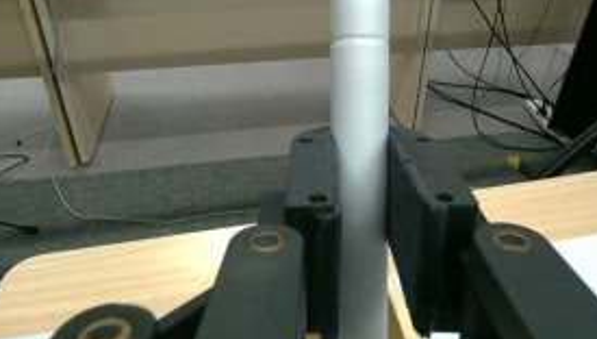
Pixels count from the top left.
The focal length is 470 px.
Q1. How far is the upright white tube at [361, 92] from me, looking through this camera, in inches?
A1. 3.9 in.

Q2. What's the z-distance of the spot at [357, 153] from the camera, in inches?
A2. 4.0 in.

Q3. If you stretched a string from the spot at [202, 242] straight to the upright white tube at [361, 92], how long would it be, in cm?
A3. 33.2 cm.

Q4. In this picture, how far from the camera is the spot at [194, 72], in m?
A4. 2.350 m.

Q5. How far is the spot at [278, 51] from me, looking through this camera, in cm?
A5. 158.3 cm.

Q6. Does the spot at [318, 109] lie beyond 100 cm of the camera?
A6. Yes.

